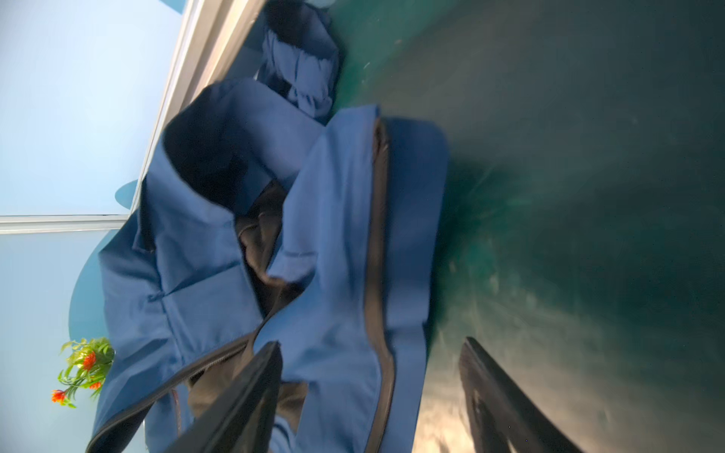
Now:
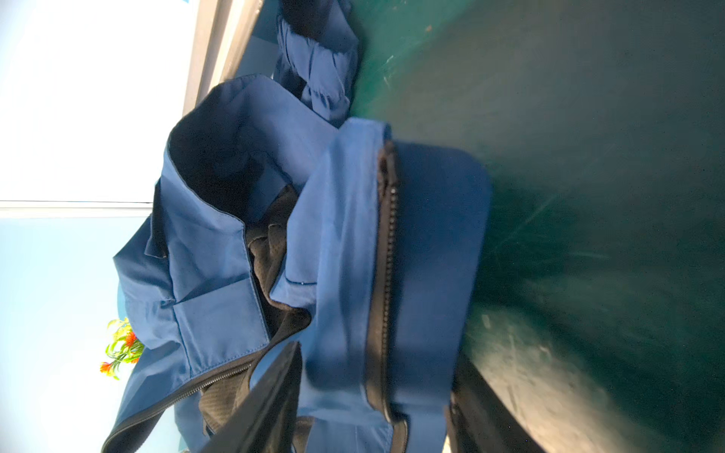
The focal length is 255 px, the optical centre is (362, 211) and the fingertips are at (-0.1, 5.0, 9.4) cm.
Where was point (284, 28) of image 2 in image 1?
[270, 37]
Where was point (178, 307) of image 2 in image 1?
[168, 298]
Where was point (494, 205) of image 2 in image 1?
[452, 174]
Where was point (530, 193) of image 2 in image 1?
[478, 163]
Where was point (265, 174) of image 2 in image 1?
[249, 172]
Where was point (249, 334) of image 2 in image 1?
[242, 316]
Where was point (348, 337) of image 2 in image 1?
[351, 271]
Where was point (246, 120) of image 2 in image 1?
[231, 121]
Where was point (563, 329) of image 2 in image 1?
[505, 260]
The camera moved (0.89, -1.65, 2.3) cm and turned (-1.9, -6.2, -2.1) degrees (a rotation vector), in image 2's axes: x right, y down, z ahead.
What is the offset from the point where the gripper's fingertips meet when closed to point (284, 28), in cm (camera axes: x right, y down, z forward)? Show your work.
Same point in image 1: (270, 37)
Lens distortion: small
Without the rotation = (270, 37) rotated by (1.9, 6.2, 2.1) degrees = (305, 27)
Shift in x = 305 − 284 = 21 px
Pixels from centre = 305 − 362 = -57 px
Depth = (focal length × move right − pixels from centre × move ahead) ÷ shift = (255 × 0.89 − (-57) × 2.3) ÷ 21 = (226.95 − (-131.1)) ÷ 21 = 358.05 ÷ 21 = 17.1 cm
Right of the camera ≈ -5.2 cm
Down from the camera ≈ -11.5 cm
Offset = (right, down, depth) − fingertips = (-5.2, -11.5, 17.1) − (-0.1, 5.0, 9.4) = (-5.1, -16.5, 7.7) cm
Would closing now pinch that exact spot? no
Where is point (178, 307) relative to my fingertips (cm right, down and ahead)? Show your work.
Same point in image 1: (168, 298)
Lens distortion: small
Without the rotation = (168, 298) rotated by (1.9, 6.2, 2.1) degrees = (207, 277)
Shift in y = 277 − 307 = -30 px
Pixels from centre = 277 − 211 = 66 px
Depth = (focal length × move down − pixels from centre × move ahead) ÷ shift = (255 × (-1.65) − 66 × 2.3) ÷ (-30) = (-420.75 − 151.8) ÷ (-30) = -572.55 ÷ (-30) = 19.1 cm
Right of the camera ≈ -13.9 cm
Down from the camera ≈ 6.8 cm
Offset = (right, down, depth) − fingertips = (-13.9, 6.8, 19.1) − (-0.1, 5.0, 9.4) = (-13.8, 1.8, 9.7) cm
Would closing now pinch that exact spot? no
